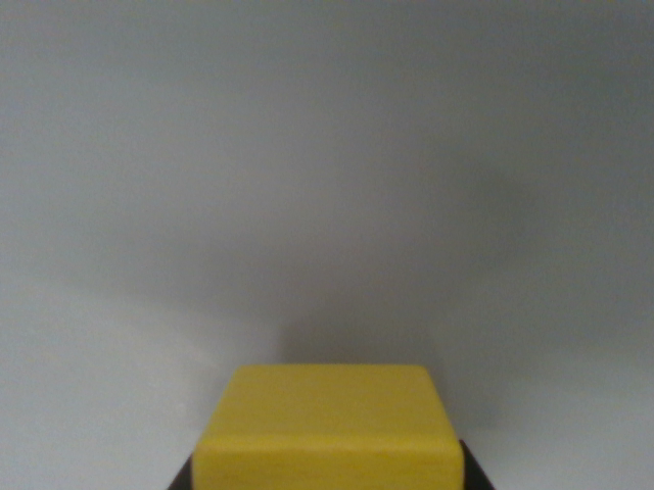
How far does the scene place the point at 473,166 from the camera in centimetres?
14.8

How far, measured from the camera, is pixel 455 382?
155mm

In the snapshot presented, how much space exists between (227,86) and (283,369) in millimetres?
66

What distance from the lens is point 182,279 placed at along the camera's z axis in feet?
0.501

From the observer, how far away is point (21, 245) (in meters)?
0.152

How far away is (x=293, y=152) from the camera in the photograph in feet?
0.486

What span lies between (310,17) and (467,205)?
0.187 feet

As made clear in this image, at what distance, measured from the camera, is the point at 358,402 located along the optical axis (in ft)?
0.378

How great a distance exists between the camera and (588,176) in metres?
0.148

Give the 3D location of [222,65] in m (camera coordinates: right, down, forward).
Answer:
(-0.025, -0.043, 0.145)

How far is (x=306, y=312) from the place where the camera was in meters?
0.153

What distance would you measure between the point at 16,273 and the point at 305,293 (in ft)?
0.230

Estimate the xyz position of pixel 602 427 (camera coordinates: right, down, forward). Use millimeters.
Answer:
(67, 44, 156)

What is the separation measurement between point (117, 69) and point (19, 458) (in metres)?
0.100

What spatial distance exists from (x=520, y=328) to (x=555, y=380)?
0.052ft

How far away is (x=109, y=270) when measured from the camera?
15.3cm

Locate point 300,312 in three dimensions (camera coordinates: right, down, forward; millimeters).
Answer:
(-8, 15, 153)

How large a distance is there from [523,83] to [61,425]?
0.459ft
